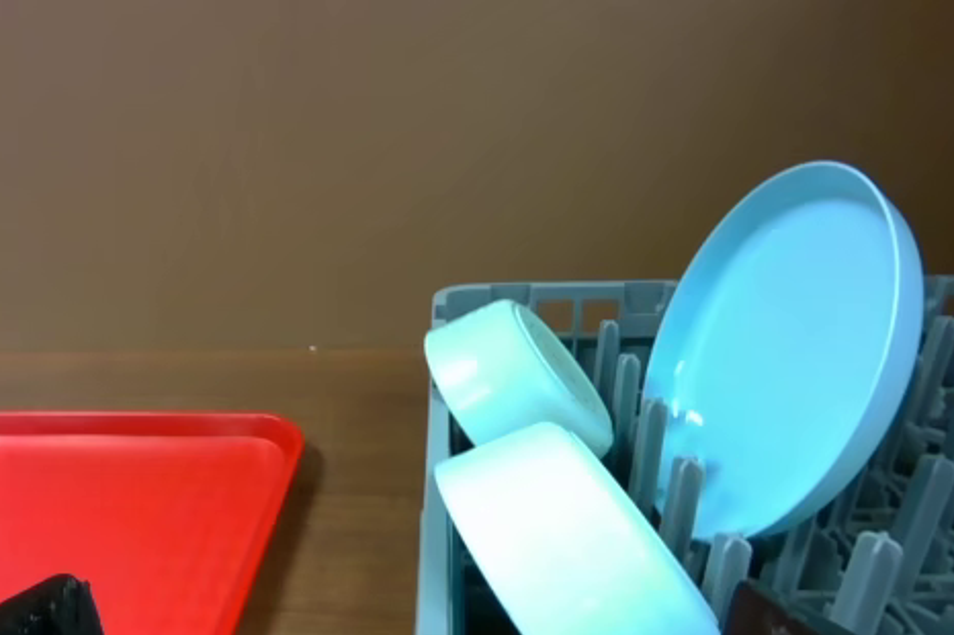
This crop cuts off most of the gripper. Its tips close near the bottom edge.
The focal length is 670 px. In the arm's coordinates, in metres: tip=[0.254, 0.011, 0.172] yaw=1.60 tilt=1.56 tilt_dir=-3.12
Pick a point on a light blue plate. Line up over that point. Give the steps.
Light blue plate: pixel (783, 359)
Going straight down, the gripper lands: below the image
Offset right in the image ≈ 0.186 m
Offset up in the image ≈ 0.230 m
Image right, in the arm's axes = (cos(yaw), sin(yaw)) = (cos(1.60), sin(1.60)) = (-0.029, 1.000)
Image up, in the arm's axes = (-sin(yaw), cos(yaw)) = (-1.000, -0.029)
Move = offset right × image right + offset up × image up = 0.186 × (-0.029, 1.000) + 0.230 × (-1.000, -0.029) = (-0.235, 0.179) m
Goal = tip + move = (0.254, 0.011) + (-0.235, 0.179) = (0.019, 0.190) m
Length of the move = √((-0.235)² + 0.179²) = 0.295 m
Lined up before the move (within 0.02 m)? 0.295 ≥ 0.02, so no
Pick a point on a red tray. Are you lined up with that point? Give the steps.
Red tray: pixel (127, 500)
Going straight down, the gripper lands: below the image
Offset right in the image ≈ -0.186 m
Offset up in the image ≈ 0.278 m
Image right, in the arm's axes = (cos(yaw), sin(yaw)) = (cos(1.60), sin(1.60)) = (-0.029, 1.000)
Image up, in the arm's axes = (-sin(yaw), cos(yaw)) = (-1.000, -0.029)
Move = offset right × image right + offset up × image up = -0.186 × (-0.029, 1.000) + 0.278 × (-1.000, -0.029) = (-0.273, -0.194) m
Goal = tip + move = (0.254, 0.011) + (-0.273, -0.194) = (-0.019, -0.183) m
Length of the move = √((-0.273)² + (-0.194)²) = 0.335 m
Lined up (within 0.02 m)? 0.335 ≥ 0.02, so no
